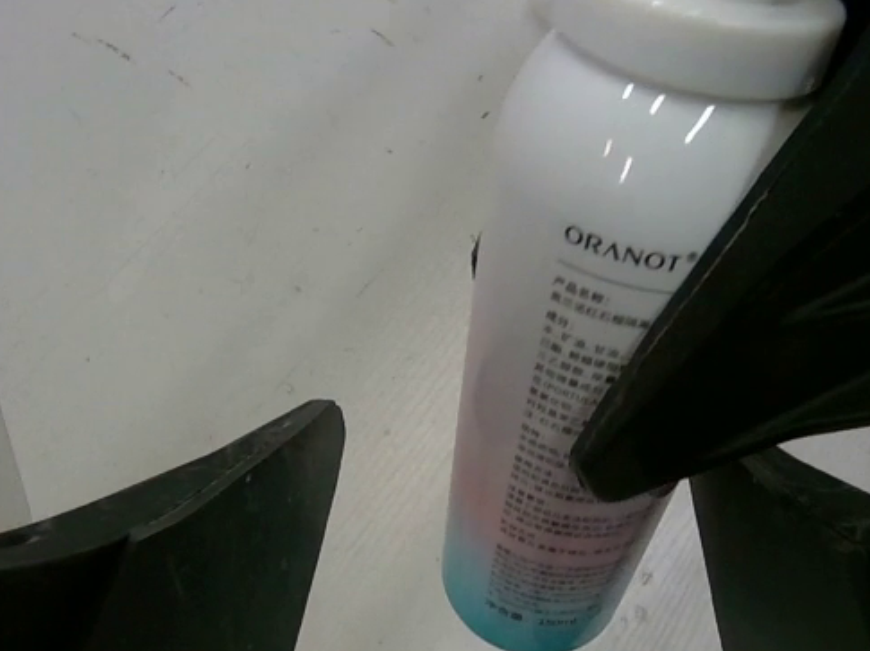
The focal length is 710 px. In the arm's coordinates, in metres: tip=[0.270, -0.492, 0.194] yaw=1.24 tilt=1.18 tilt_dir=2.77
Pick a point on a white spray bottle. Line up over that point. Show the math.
White spray bottle: at (567, 316)
Going straight down, the gripper lands at: (510, 419)
Gap right in the picture ≈ 0.005 m
Gap up in the picture ≈ 0.003 m
Picture right, in the arm's axes = (cos(yaw), sin(yaw)) = (cos(1.24), sin(1.24)) = (0.325, 0.946)
Picture up, in the arm's axes = (-sin(yaw), cos(yaw)) = (-0.946, 0.325)
Move = gap right * picture right + gap up * picture up = 0.005 * (0.325, 0.946) + 0.003 * (-0.946, 0.325) = (-0.001, 0.006) m
Target = tip + move = (0.270, -0.492) + (-0.001, 0.006) = (0.269, -0.486) m
Distance to move = sqrt((-0.001)^2 + 0.006^2) = 0.006 m
Already lined up (within 0.02 m)? 0.006 < 0.02, so yes
